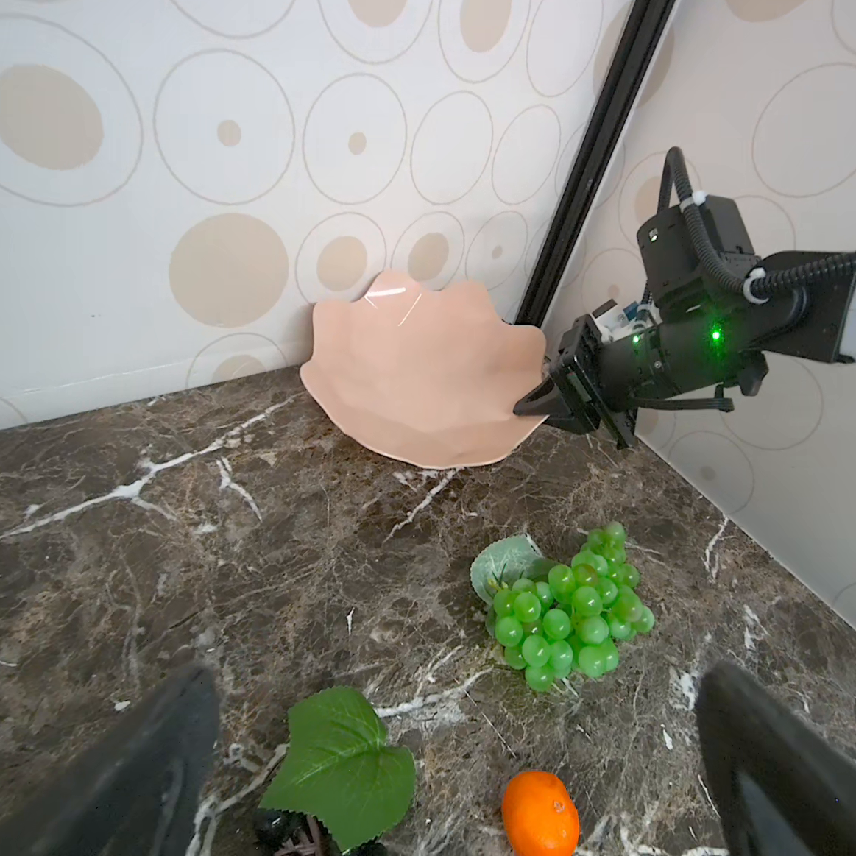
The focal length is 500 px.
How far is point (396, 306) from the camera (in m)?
0.571
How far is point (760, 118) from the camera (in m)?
0.494
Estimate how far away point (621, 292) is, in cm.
65.3
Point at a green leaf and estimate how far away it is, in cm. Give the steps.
Position in the image: (344, 777)
Opposite edges: (290, 737), (410, 804)
Size in pixels = sqrt((410 - 290)^2 + (804 - 737)^2) = 137 px
True size: about 7.0 cm
Distance from the camera = focal length * true size / size in pixels = 500 * 7.0 / 137 = 25.5 cm
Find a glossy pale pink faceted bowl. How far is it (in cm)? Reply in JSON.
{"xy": [418, 372], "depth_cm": 55.5}
